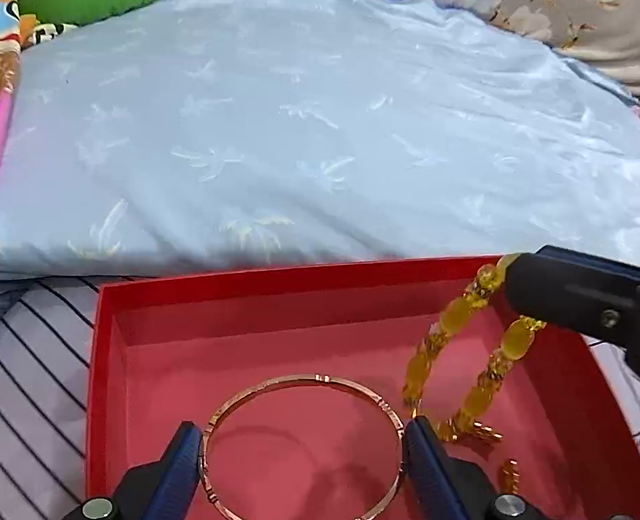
Judge whether pixel <149, 368> lies more than 10 cm away from the camera.
A. Yes
B. No

A

Judge whether pixel <540, 200> lies more than 80 cm away from the camera.
A. Yes
B. No

B

Judge whether pixel <380, 231> lies more than 10 cm away from the camera.
A. No
B. Yes

B

Judge whether pixel <215, 513> lies more than 7 cm away from the camera.
A. Yes
B. No

A

